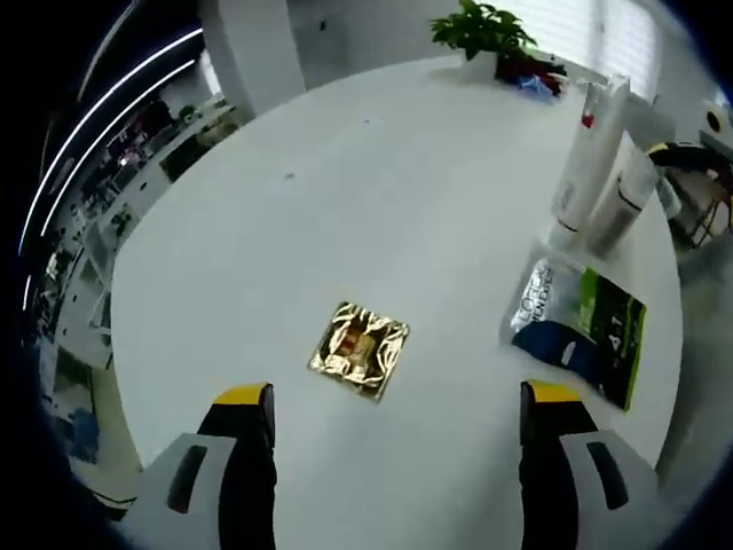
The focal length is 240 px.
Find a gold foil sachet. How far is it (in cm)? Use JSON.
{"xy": [362, 343], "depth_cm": 18.3}
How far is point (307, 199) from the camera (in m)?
0.286
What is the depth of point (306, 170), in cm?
33.0
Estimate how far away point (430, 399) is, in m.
0.155
